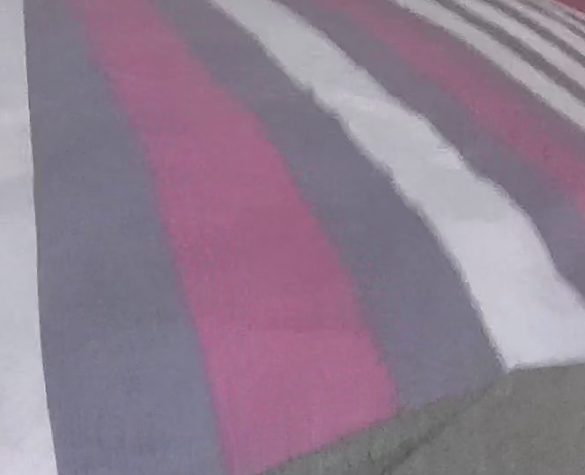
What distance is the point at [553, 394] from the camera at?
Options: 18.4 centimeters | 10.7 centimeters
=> 18.4 centimeters
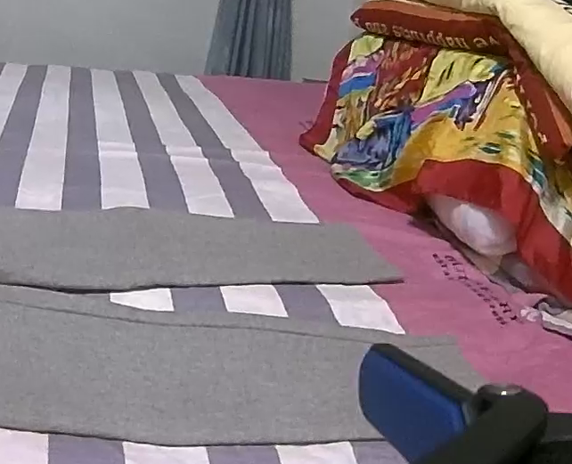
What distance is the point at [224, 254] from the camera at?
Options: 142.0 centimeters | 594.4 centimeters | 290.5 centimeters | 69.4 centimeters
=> 69.4 centimeters
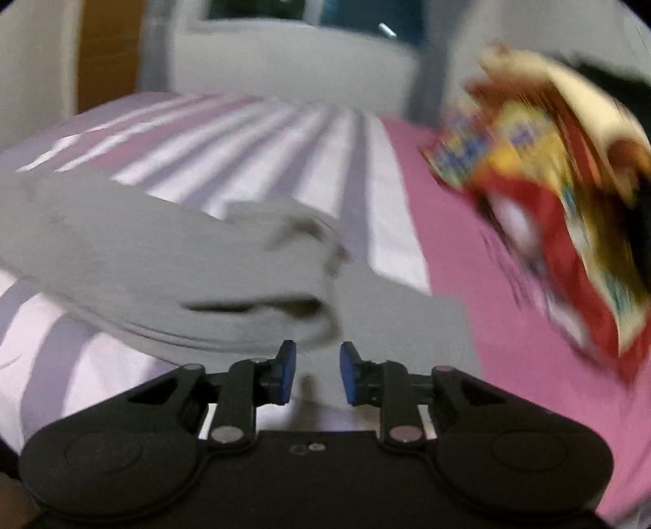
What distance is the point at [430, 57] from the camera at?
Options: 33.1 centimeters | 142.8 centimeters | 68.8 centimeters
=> 142.8 centimeters
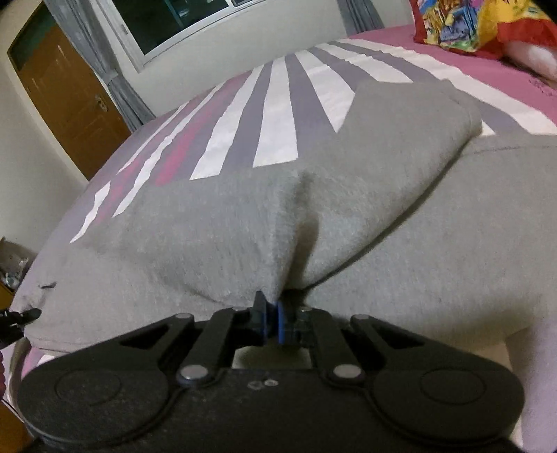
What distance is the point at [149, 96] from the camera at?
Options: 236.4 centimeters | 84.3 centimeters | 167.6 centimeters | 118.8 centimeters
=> 167.6 centimeters
